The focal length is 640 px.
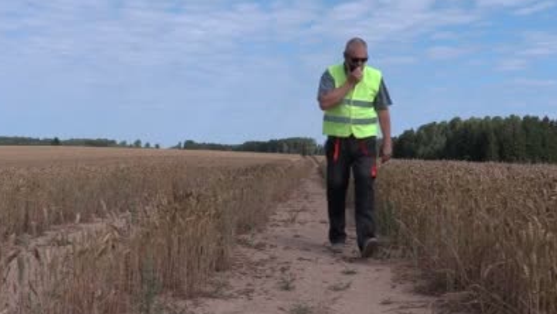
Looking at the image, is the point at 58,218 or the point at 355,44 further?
the point at 58,218

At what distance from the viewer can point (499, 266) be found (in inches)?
186

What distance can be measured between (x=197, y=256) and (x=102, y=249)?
2.04 metres

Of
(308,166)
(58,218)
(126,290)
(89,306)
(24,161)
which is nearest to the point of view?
(89,306)

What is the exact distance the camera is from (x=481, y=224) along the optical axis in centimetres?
537

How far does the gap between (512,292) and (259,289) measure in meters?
2.34

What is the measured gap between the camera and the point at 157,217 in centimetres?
577

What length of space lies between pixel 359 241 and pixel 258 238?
2.36 metres

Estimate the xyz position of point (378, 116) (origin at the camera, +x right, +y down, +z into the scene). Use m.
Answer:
(1.20, -0.48, 7.68)

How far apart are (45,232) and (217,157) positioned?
4566 cm

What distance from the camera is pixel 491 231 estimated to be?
16.8 ft

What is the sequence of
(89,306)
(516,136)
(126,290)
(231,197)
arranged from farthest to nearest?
(516,136) > (231,197) > (126,290) > (89,306)

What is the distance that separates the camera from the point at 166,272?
557 cm

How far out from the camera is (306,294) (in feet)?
18.0

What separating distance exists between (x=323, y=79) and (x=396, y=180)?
464 centimetres

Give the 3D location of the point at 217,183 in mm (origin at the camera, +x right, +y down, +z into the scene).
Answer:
(-1011, 432, 10765)

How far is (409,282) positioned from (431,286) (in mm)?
391

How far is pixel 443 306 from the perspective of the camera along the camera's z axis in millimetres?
4886

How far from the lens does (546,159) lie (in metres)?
66.6

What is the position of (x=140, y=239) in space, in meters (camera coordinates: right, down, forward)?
(-1.10, 0.66, 5.24)

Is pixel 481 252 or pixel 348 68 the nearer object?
pixel 481 252

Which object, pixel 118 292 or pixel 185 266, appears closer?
pixel 118 292

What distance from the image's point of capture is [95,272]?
165 inches
